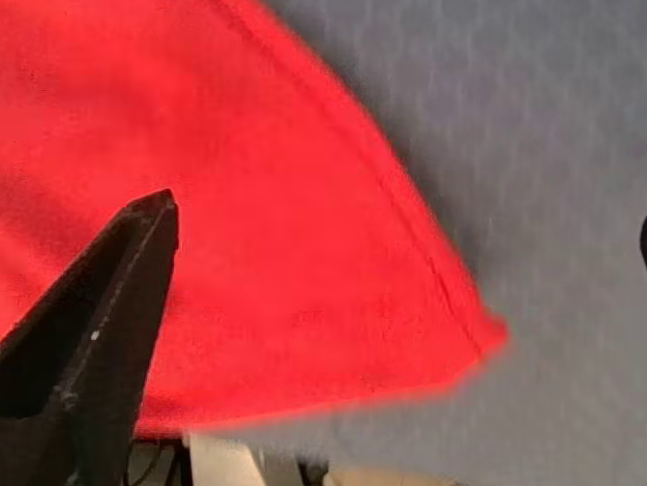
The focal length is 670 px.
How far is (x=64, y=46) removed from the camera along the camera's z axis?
0.377 feet

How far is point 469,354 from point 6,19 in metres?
0.111

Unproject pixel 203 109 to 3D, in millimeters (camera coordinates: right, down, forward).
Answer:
(-22, -25, 124)

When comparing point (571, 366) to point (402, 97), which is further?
point (571, 366)

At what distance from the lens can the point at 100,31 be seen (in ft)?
0.371

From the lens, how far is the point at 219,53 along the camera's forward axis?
0.385 feet

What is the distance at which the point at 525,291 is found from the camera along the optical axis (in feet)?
0.487

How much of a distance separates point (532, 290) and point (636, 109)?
4.6 cm

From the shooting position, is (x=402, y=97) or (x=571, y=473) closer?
(x=402, y=97)

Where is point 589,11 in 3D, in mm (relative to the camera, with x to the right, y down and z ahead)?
(47, -41, 113)

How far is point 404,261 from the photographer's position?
5.36 inches

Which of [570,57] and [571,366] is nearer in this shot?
[570,57]

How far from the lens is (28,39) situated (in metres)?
0.114

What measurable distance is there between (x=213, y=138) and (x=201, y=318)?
0.044 m

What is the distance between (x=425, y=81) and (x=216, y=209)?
0.048 meters

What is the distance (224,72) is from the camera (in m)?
0.119

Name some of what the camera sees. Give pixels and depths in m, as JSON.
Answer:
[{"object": "garment", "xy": [58, 102], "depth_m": 0.125}]

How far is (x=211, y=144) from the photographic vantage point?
0.128 metres
